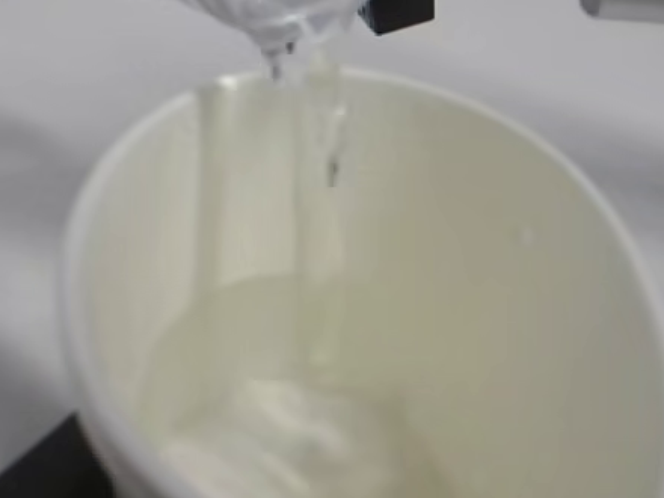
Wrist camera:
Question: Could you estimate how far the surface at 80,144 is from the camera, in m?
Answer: I'd say 0.318 meters.

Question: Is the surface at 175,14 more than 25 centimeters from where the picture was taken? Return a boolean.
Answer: true

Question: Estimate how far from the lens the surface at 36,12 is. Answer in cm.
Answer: It's 42.2 centimeters away.

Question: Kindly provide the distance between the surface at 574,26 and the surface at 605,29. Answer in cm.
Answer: About 2.3 centimeters apart.

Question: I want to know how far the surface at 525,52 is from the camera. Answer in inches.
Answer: The depth is 18.7 inches.

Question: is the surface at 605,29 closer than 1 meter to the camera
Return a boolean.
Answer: true

